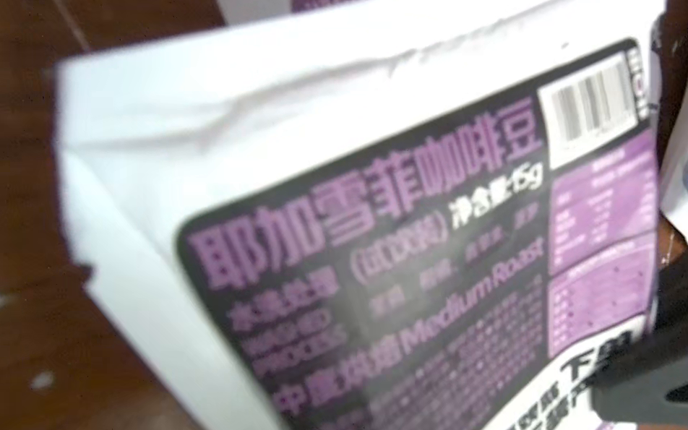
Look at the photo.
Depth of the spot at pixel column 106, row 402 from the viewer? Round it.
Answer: 8 cm
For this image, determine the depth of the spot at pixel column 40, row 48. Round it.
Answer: 7 cm
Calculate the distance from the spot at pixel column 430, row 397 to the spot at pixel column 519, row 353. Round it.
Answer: 2 cm
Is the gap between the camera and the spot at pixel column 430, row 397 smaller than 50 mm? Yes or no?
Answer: no
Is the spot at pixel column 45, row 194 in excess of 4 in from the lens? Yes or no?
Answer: no
